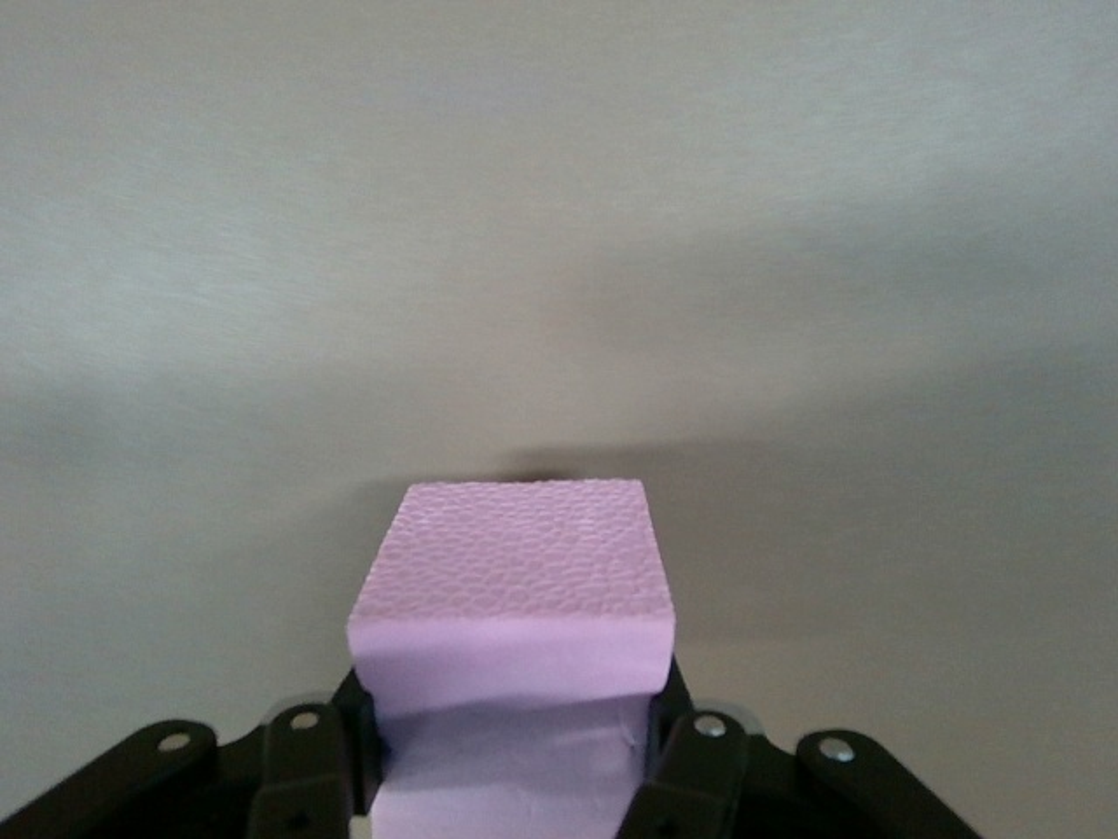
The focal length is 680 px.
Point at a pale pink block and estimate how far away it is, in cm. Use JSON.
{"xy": [517, 595], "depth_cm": 12.8}
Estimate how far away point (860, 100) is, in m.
0.190
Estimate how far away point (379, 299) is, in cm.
20.2
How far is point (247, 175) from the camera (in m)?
0.194
